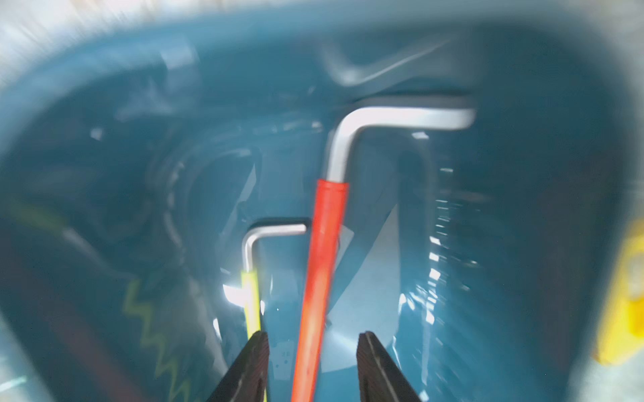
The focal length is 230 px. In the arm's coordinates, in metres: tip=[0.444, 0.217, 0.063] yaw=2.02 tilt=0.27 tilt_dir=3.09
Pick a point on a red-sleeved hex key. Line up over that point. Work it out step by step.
Red-sleeved hex key: pixel (322, 265)
Going straight down, the gripper lands at: (310, 301)
Offset right in the image ≈ 0.006 m
Offset up in the image ≈ 0.019 m
Image right, in the arm's axes = (cos(yaw), sin(yaw)) = (cos(2.02), sin(2.02)) = (-0.434, 0.901)
Image up, in the arm's axes = (-sin(yaw), cos(yaw)) = (-0.901, -0.434)
Move = offset right × image right + offset up × image up = 0.006 × (-0.434, 0.901) + 0.019 × (-0.901, -0.434) = (-0.020, -0.003) m
Target = tip + move = (0.444, 0.217) + (-0.020, -0.003) = (0.424, 0.214) m
Distance to move = √((-0.020)² + (-0.003)²) = 0.02022 m
Lined up to begin with (within 0.02 m)? 0.02022 ≥ 0.02, so no
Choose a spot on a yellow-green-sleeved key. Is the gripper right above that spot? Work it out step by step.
Yellow-green-sleeved key: pixel (252, 295)
Going straight down, the gripper lands at: (310, 301)
Offset right in the image ≈ -0.031 m
Offset up in the image ≈ 0.000 m
Image right, in the arm's axes = (cos(yaw), sin(yaw)) = (cos(2.02), sin(2.02)) = (-0.434, 0.901)
Image up, in the arm's axes = (-sin(yaw), cos(yaw)) = (-0.901, -0.434)
Move = offset right × image right + offset up × image up = -0.031 × (-0.434, 0.901) + 0.000 × (-0.901, -0.434) = (0.013, -0.028) m
Target = tip + move = (0.444, 0.217) + (0.013, -0.028) = (0.457, 0.189) m
Distance to move = √(0.013² + (-0.028)²) = 0.031 m
Lined up (within 0.02 m)? 0.031 ≥ 0.02, so no
